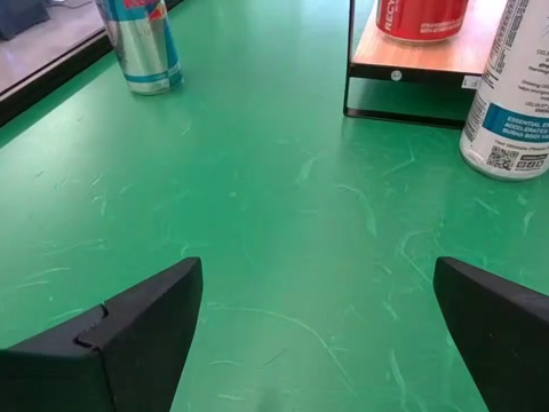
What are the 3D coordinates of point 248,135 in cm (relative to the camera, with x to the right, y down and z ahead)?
(-2.1, -5.7, 30.0)

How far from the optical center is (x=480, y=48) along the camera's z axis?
0.925 ft

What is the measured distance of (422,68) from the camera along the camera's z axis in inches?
10.51

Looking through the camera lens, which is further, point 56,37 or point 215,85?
point 56,37

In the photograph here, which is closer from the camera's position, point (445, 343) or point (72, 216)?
point (445, 343)

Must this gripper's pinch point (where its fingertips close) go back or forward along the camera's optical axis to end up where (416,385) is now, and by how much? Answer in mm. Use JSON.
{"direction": "forward", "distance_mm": 56}

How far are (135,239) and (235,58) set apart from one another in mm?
246

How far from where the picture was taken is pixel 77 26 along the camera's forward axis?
8.789ft

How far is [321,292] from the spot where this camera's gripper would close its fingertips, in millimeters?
96

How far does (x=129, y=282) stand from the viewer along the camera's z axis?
0.212 m

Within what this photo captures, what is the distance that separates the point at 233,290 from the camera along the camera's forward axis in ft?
0.671

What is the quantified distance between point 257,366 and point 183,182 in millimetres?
142

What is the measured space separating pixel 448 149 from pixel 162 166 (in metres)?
0.216

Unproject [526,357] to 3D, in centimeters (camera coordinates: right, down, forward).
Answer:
(4.9, 3.0, 7.0)

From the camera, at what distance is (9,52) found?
94.76 inches

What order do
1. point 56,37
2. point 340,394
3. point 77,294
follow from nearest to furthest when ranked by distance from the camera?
point 340,394, point 77,294, point 56,37

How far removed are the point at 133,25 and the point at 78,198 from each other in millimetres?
143

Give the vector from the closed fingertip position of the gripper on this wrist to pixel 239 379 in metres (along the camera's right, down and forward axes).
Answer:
(-0.029, 0.061, 0.063)

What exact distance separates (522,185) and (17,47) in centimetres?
304.8

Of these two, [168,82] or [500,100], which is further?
[168,82]

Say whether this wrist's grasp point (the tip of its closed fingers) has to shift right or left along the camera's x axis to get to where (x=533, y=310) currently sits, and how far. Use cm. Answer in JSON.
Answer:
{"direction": "right", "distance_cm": 3.7}

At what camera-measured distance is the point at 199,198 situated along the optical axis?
25.4 centimetres

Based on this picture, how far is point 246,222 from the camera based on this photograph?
0.237m

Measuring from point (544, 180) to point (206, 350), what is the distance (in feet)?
0.812

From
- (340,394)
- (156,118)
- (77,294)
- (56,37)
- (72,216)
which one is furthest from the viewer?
(56,37)

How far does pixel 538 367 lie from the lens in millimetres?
67

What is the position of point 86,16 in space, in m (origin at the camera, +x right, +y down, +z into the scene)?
(-1.411, -1.420, 2.807)
